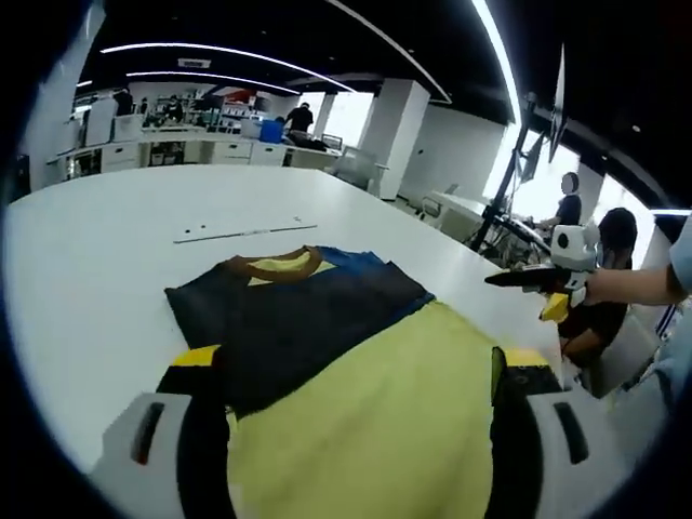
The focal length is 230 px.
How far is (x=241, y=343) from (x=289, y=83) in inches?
292.70

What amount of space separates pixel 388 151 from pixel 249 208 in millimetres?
4013

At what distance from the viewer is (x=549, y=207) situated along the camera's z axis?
3007mm

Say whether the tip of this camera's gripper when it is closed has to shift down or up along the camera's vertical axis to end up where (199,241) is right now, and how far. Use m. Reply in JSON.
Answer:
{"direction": "up", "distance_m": 0.070}

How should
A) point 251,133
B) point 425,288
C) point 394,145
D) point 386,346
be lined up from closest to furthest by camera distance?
1. point 386,346
2. point 425,288
3. point 251,133
4. point 394,145

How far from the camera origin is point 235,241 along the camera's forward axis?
0.33 meters

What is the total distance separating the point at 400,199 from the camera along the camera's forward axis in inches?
193.18

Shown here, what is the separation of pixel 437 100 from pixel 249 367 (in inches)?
217.67

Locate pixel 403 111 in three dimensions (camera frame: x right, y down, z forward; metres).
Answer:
(0.877, -2.646, 3.595)

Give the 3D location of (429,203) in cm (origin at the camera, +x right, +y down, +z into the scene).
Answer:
(99.0, -68.1, 293.7)

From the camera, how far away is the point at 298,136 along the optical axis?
2483 millimetres

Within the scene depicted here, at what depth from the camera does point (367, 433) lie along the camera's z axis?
0.14 metres

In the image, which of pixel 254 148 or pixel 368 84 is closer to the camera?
pixel 254 148

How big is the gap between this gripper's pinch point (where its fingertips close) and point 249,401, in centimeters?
9.8

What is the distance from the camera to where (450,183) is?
4.38 m

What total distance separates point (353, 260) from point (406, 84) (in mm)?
4572

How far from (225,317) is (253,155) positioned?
2246 mm

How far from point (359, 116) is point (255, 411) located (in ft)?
19.32

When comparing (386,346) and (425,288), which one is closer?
(386,346)

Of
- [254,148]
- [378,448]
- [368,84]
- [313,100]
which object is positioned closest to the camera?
[378,448]

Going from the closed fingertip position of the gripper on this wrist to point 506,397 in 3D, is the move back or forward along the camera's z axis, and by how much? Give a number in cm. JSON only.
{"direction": "back", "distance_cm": 6.4}

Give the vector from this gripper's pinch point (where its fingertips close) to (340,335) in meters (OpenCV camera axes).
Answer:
(-0.015, 0.033, 0.099)

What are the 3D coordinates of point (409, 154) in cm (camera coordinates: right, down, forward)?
(108.3, -206.1, 430.9)

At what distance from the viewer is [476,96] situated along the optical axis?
3247 millimetres

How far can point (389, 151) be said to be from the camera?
392.7 cm

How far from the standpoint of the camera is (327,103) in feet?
17.74

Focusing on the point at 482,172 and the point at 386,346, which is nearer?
the point at 386,346
